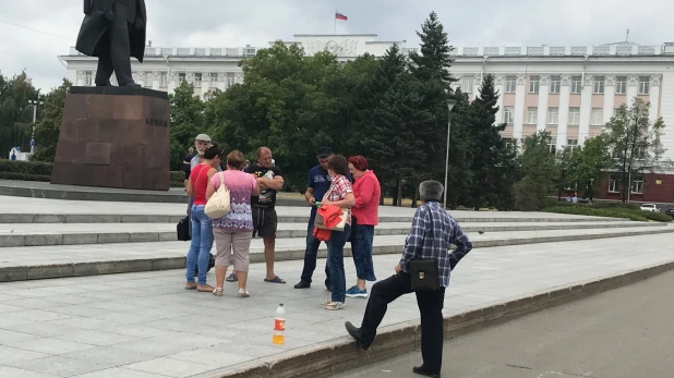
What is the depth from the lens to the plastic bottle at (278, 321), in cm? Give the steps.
Edges: (280, 302), (277, 344)
Physical span across the view ~ 36.7 cm
Span in pixels = sqrt((280 - 277)**2 + (344 - 302)**2) = 42 px
Focal length ~ 750 px
Depth = focal length * physical span / span in pixels = 750 * 36.7 / 42 = 655.4 cm
